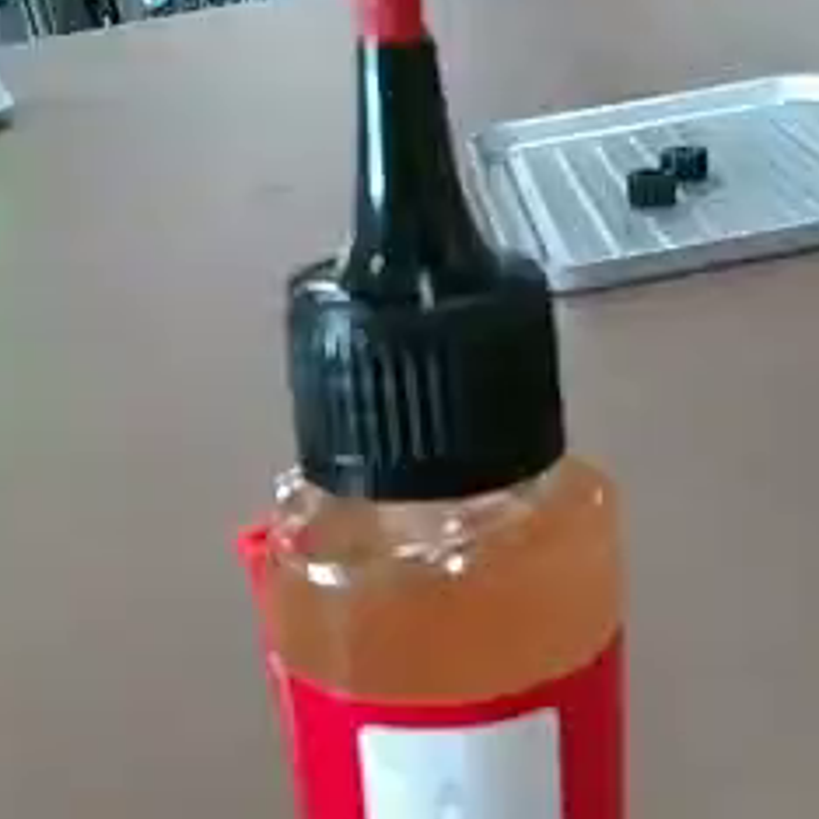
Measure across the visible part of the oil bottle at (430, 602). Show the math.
Physical size ≈ 2.9 cm
Opposite edges: (265, 606), (618, 598)
Size in pixels = sqrt((618 - 265)^2 + (606 - 598)^2) = 353 px
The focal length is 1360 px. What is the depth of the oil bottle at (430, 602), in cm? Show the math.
Depth = focal length * physical size / size in pixels = 1360 * 2.9 / 353 = 11.2 cm
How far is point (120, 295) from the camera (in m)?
0.598
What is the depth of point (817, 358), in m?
0.423
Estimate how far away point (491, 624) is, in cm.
10.6
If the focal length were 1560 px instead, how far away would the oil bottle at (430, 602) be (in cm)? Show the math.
Depth = focal length * physical size / size in pixels = 1560 * 2.9 / 353 = 12.8 cm
